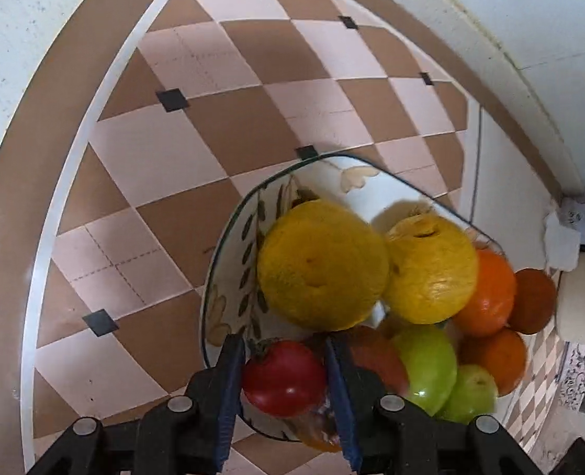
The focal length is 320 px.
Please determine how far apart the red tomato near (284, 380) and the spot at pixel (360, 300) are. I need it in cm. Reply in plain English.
Straight line: 4.5 cm.
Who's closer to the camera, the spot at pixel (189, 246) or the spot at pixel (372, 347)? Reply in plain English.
The spot at pixel (372, 347) is closer.
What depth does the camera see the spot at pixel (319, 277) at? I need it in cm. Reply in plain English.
It's 12.2 cm away.
